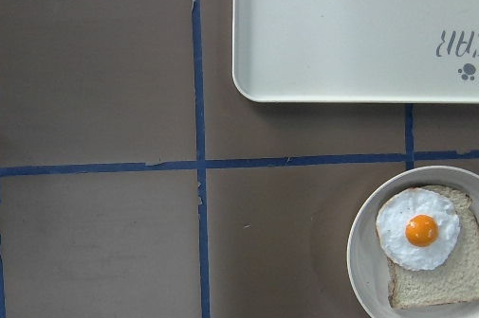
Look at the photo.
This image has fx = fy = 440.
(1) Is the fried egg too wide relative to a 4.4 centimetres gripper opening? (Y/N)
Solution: Y
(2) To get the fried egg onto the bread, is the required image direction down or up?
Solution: down
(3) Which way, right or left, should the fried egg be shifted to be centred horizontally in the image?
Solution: left
